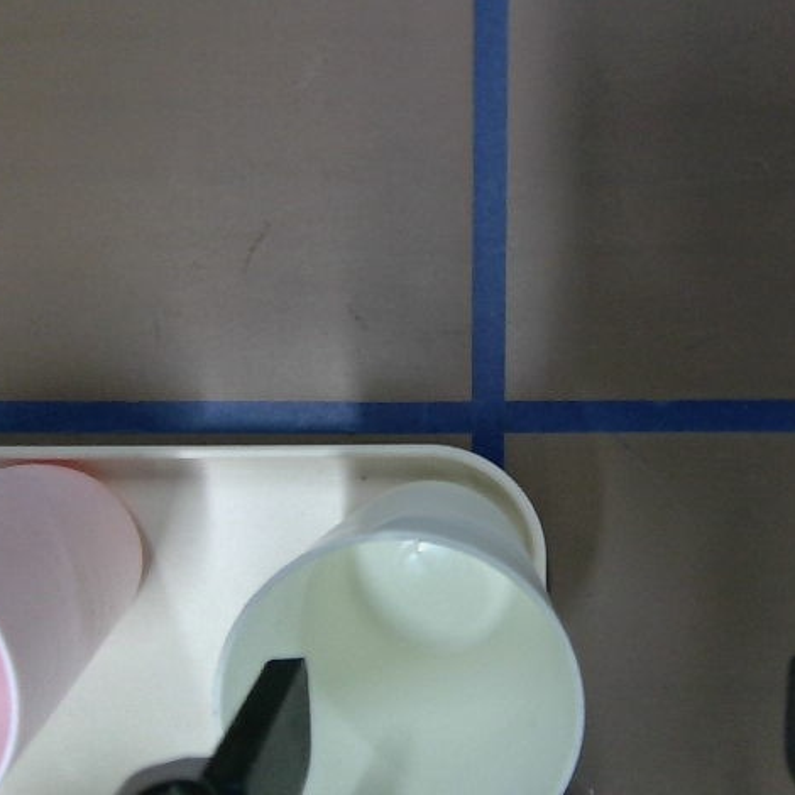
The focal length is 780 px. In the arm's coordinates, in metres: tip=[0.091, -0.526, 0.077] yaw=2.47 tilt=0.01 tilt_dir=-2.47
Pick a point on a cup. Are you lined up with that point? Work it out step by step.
Cup: at (44, 545)
Where the gripper would land: (550, 640)
Gap right in the picture ≈ -0.121 m
Gap up in the picture ≈ 0.020 m
Picture right, in the arm's axes = (cos(yaw), sin(yaw)) = (cos(2.47), sin(2.47)) = (-0.783, 0.622)
Picture up, in the arm's axes = (-sin(yaw), cos(yaw)) = (-0.622, -0.783)
Move = gap right × picture right + gap up × picture up = -0.121 × (-0.783, 0.622) + 0.020 × (-0.622, -0.783) = (0.082, -0.091) m
Goal = tip + move = (0.091, -0.526) + (0.082, -0.091) = (0.173, -0.617) m
Length of the move = √(0.082² + (-0.091)²) = 0.122 m
Lined up (within 0.02 m)? 0.122 ≥ 0.02, so no
